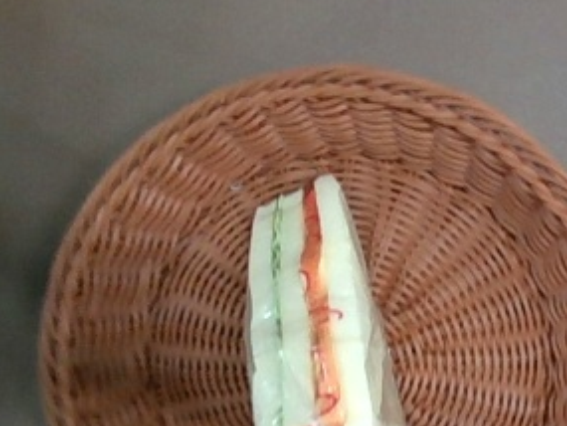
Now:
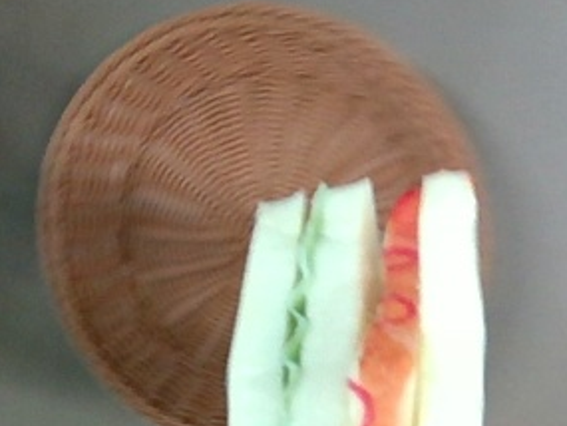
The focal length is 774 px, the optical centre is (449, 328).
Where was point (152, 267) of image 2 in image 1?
[184, 398]
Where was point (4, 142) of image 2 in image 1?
out of view
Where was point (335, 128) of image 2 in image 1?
[436, 224]
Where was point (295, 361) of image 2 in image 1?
moved
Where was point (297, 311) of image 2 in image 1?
moved
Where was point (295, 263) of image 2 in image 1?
moved
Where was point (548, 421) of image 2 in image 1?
out of view
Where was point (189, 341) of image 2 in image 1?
out of view
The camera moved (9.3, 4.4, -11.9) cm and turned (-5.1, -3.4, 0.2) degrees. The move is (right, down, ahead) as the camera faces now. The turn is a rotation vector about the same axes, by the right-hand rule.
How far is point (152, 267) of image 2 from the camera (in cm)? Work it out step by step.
Same point in image 1: (184, 398)
Lens distortion: small
Without the rotation = (184, 398) rotated by (5.1, 3.4, -0.2) degrees = (235, 329)
Disparity in x = 235 - 152 = 83 px
Pixels from centre = 235 - 449 = -214 px
Depth = (focal length * move right - pixels from centre * move ahead) / disparity = (774 * 9.3 - (-214) * (-11.9)) / 83 = (7198.2 - 2546.6) / 83 = 4651.6 / 83 = 56.0 cm
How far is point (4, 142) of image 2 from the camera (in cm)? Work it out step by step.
Same point in image 1: out of view, so can't triangulate
Depth: about 54.8 cm
